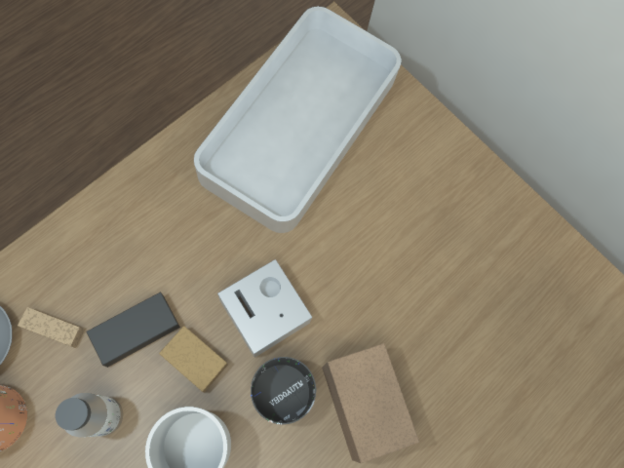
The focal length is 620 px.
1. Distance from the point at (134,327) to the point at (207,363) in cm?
9.6
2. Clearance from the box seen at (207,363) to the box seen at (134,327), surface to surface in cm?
0.7
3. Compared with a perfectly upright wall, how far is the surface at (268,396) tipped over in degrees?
90
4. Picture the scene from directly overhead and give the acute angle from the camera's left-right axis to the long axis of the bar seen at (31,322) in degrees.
20
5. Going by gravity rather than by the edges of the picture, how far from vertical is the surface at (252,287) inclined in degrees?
90
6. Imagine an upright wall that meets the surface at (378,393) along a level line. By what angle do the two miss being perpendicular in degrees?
0
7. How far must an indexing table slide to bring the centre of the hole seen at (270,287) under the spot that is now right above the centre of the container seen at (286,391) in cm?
12.1
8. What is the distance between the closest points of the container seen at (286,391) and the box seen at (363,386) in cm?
1.9
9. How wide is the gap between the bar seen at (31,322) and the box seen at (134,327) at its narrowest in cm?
1.0
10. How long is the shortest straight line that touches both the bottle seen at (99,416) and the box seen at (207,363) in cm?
7.1
